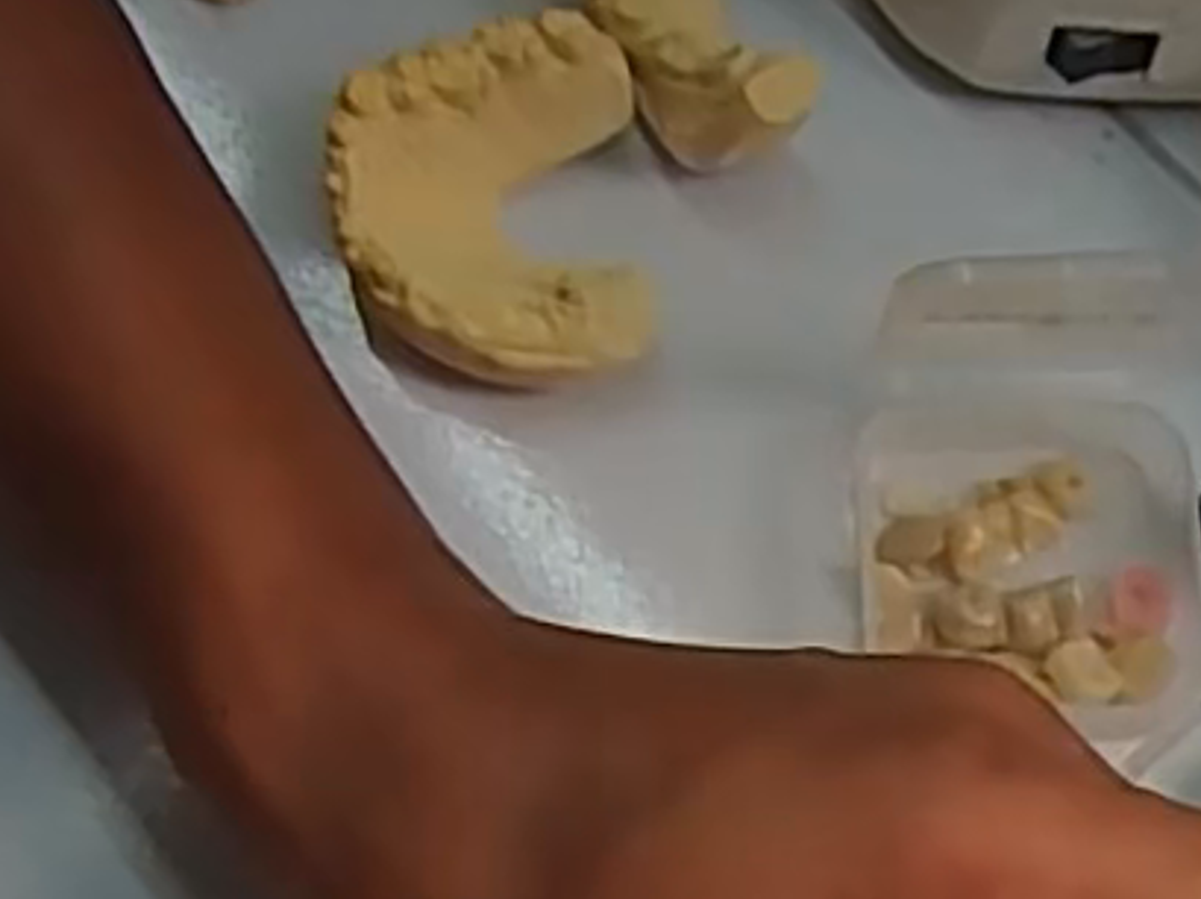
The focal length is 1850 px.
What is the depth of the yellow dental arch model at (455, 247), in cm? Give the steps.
Endpoints: (499, 18), (499, 388)
Physical span ≈ 6.3 cm
Span in the image = 388 − 18 = 370 px
Distance = focal length × physical span ÷ span in the image = 1850 × 6.3 ÷ 370 = 31.5 cm
